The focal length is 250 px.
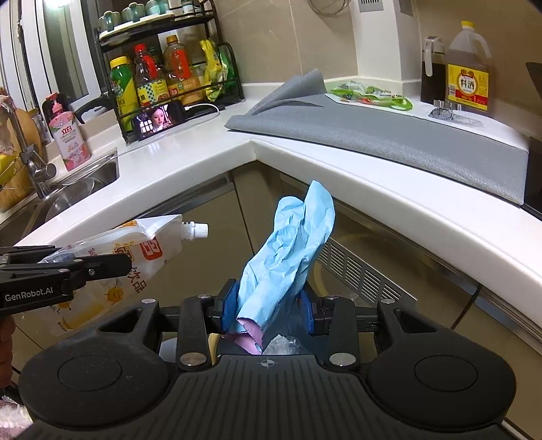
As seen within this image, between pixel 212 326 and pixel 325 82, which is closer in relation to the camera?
pixel 212 326

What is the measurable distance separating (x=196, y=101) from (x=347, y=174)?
2.085 ft

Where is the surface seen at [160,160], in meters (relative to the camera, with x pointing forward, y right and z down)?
(0.445, -0.206, -0.122)

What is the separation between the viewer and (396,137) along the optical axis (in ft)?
1.048

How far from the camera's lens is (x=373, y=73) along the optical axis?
0.596 meters

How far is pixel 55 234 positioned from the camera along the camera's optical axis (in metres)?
0.302

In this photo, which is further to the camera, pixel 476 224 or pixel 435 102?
pixel 435 102

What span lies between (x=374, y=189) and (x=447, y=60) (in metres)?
0.540

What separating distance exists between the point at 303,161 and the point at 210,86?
1.855ft

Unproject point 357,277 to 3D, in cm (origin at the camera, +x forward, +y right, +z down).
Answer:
(37.6, 14.2, 8.4)

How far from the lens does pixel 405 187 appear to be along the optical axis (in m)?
0.231

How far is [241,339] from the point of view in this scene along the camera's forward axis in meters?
0.109

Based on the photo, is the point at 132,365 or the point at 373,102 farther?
the point at 373,102

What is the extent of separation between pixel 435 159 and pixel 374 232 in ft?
0.395

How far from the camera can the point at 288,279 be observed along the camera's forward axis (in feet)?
0.388

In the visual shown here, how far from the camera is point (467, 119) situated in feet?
1.164

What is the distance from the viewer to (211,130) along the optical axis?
0.538 metres

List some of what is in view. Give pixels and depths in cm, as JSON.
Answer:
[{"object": "blue paper wad", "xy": [288, 254], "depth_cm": 13.2}, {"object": "counter", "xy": [389, 189], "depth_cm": 23.3}]
